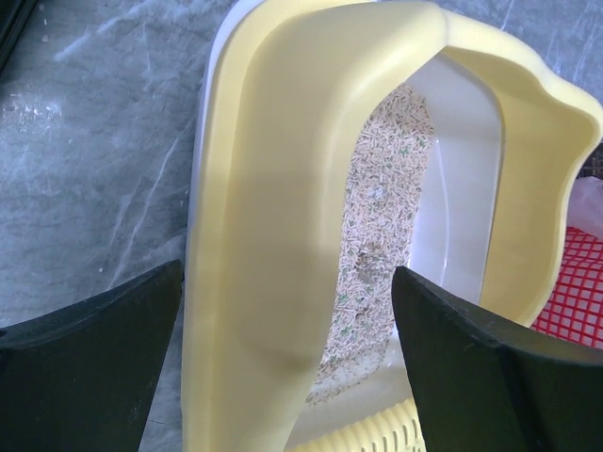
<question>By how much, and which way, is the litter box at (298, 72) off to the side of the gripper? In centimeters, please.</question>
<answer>0.4 cm right</answer>
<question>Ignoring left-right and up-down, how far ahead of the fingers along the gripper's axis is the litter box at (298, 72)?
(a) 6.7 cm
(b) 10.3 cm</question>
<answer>(a)</answer>
